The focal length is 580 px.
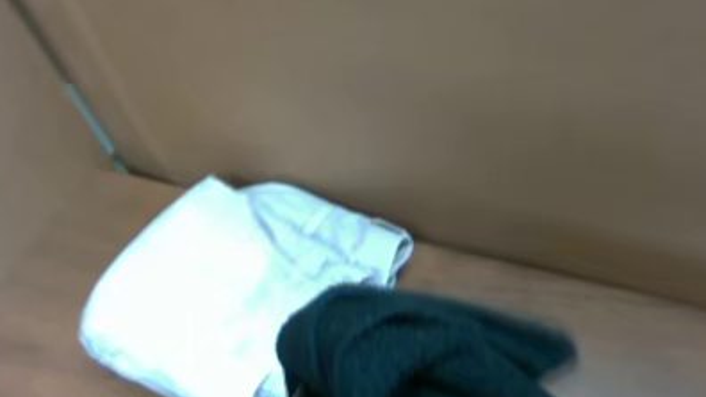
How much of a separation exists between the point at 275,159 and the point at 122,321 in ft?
0.79

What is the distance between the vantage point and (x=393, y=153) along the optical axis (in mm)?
590

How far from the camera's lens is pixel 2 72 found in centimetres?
64.5

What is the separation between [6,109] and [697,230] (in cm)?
74.1

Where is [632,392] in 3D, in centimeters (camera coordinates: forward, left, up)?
(58.5, -28.1, -19.6)

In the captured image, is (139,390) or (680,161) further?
(139,390)

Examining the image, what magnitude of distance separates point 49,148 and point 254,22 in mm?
391

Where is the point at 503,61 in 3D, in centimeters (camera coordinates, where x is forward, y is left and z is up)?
(44.4, -11.7, 10.7)

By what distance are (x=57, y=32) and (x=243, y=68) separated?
0.23 m

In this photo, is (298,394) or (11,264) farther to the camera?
(11,264)

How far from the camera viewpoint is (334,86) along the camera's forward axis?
21.10 inches

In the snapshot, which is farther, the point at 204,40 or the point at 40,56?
the point at 40,56

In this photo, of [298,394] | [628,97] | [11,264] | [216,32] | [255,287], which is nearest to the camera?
[298,394]

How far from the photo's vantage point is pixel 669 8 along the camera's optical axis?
36.2cm

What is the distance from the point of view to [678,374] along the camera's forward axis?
59.2 centimetres

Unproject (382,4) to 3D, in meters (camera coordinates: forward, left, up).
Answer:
(0.439, -0.022, 0.149)

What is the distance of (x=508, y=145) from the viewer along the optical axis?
52.0cm

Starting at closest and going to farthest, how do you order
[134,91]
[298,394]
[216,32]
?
[298,394]
[216,32]
[134,91]

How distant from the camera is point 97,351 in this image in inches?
22.60

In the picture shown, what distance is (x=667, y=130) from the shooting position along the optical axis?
1.457ft

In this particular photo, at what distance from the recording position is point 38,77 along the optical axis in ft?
2.27

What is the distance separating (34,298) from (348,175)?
405 mm

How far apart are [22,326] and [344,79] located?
1.566 ft
